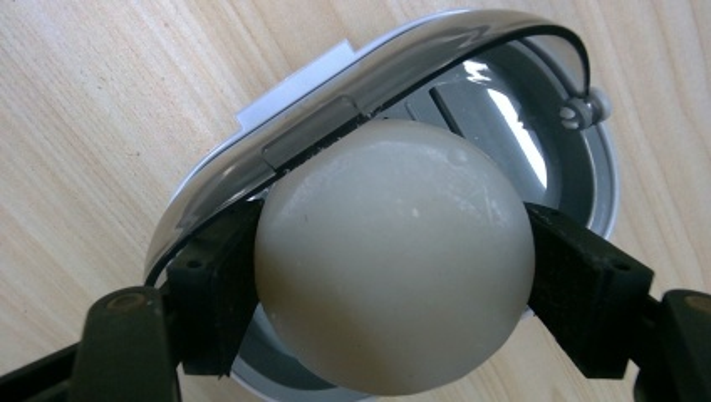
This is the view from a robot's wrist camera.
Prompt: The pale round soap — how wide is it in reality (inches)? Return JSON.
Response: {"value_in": 2.4}

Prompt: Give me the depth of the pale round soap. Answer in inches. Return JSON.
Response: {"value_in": 2.9}

